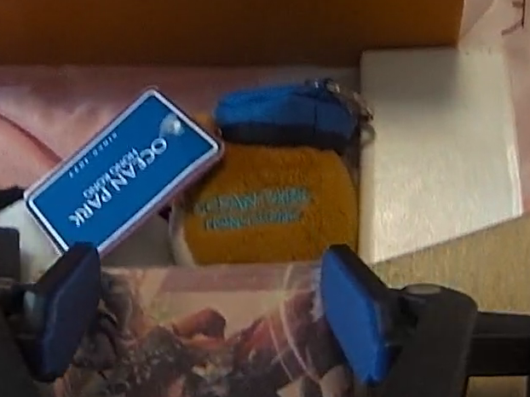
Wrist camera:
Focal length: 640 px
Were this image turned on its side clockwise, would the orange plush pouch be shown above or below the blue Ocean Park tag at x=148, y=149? Below.
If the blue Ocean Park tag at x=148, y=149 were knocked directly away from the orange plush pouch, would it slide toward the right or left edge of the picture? Left.
